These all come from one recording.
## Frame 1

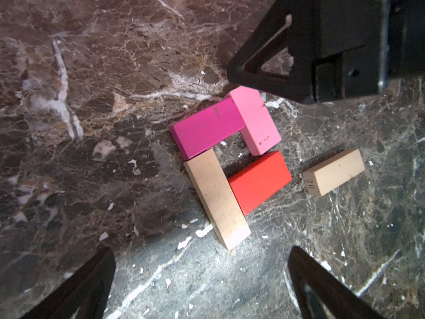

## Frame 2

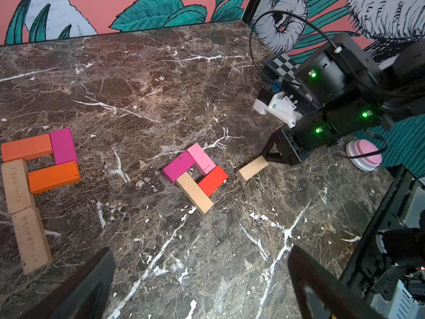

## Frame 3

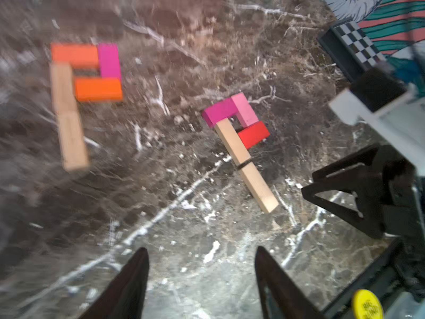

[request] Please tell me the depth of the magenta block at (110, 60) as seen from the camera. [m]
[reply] 0.264
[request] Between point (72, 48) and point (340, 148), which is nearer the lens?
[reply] point (72, 48)
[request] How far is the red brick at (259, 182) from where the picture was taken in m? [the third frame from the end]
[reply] 0.163
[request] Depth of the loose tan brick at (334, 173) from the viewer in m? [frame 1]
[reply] 0.199
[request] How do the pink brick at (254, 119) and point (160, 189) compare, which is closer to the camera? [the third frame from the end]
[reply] point (160, 189)
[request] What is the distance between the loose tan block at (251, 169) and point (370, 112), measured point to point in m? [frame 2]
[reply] 0.198
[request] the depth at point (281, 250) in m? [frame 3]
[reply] 0.289
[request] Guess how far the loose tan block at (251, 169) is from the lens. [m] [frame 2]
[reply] 0.382
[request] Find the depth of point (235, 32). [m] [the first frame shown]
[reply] 0.184
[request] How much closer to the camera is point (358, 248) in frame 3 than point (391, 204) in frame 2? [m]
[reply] 0.157
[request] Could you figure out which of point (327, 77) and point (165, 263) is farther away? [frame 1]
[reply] point (165, 263)
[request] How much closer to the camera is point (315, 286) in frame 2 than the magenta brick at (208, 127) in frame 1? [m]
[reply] 0.069
